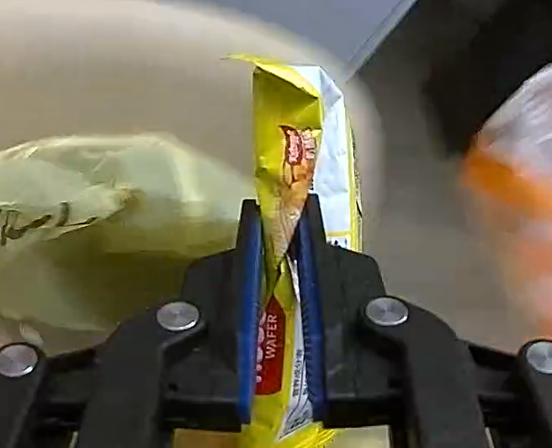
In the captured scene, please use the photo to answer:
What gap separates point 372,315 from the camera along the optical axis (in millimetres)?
84

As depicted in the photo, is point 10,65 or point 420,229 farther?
point 420,229

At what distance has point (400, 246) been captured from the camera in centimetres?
150.4

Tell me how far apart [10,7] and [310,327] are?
19.9cm

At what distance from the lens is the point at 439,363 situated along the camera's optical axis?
0.241 feet

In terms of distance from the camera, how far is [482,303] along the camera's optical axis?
1.551 m

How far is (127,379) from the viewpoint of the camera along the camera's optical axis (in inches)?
2.76

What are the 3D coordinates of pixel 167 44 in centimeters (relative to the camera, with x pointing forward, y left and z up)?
(24.1, 5.4, 8.8)

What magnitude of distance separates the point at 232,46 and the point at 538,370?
231mm

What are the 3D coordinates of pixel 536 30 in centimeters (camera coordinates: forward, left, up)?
(143.6, -85.3, 58.2)

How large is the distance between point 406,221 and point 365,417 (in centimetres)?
153.7

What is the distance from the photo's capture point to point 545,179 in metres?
0.180

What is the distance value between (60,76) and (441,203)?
5.270 ft

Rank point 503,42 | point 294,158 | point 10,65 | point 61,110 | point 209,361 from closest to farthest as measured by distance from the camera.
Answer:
point 209,361
point 294,158
point 10,65
point 61,110
point 503,42

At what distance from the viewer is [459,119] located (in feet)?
5.811

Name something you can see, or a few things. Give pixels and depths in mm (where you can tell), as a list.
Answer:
- beige chair (29,59): 205 mm
- yellow wafer wrapper (311,126)

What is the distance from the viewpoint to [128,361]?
7.3 centimetres

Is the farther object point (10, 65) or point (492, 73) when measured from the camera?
point (492, 73)
